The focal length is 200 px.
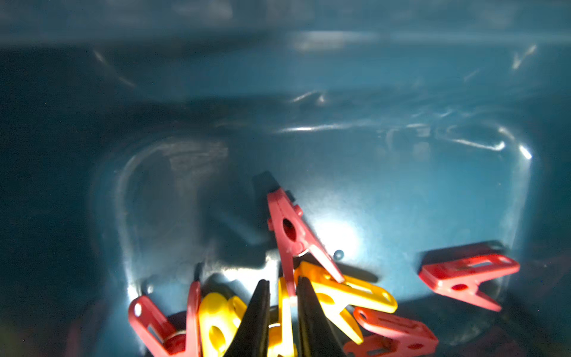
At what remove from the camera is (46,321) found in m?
0.067

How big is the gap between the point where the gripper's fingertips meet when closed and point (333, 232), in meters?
0.036

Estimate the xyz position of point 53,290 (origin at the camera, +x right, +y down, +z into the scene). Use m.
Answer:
(-0.079, 0.038, 0.069)

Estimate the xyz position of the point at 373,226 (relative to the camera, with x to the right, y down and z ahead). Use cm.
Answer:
(5.0, 2.7, 10.8)

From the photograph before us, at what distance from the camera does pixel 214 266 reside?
0.329 feet

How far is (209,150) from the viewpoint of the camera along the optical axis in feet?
0.288

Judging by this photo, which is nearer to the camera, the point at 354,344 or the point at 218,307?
the point at 218,307

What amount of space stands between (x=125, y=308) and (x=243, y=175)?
8.2 centimetres

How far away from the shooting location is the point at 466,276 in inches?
4.34

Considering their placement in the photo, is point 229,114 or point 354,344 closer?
point 229,114

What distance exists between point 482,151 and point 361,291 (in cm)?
9.6

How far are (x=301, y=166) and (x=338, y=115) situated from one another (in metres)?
0.027

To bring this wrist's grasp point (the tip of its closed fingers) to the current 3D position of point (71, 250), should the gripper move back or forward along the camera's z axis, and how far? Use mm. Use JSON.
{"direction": "back", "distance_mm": 20}

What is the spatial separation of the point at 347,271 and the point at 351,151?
0.064 metres

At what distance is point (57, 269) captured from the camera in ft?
0.231

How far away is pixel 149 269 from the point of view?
0.095 meters

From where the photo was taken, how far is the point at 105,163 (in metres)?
0.082

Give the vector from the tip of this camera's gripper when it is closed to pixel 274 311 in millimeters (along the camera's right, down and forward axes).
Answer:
(-3, 21, 15)

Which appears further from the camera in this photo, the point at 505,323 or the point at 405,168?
the point at 505,323

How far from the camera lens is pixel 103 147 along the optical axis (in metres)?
0.080

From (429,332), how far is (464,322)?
2.8 centimetres

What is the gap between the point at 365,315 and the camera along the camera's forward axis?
0.368 ft

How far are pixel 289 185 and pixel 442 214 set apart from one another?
0.090 m

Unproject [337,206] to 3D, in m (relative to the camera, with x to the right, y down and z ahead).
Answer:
(0.029, 0.016, 0.102)

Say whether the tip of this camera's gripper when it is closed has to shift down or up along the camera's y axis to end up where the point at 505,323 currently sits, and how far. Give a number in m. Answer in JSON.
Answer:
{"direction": "down", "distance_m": 0.037}
